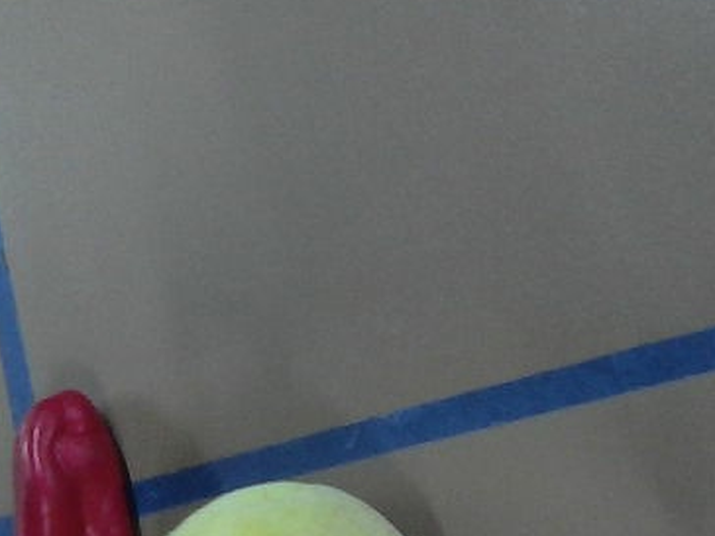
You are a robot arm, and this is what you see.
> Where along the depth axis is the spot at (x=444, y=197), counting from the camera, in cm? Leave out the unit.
24.0
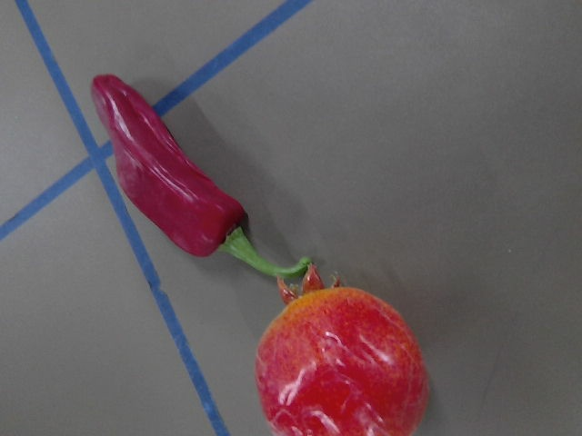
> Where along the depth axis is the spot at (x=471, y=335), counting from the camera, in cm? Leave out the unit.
21.8
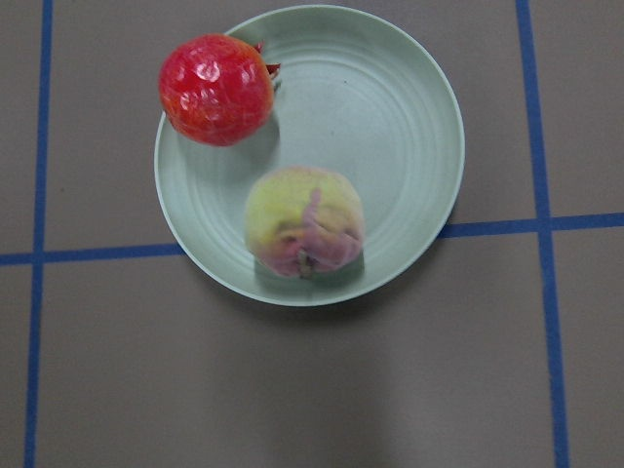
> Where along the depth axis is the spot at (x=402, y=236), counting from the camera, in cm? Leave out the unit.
33.2
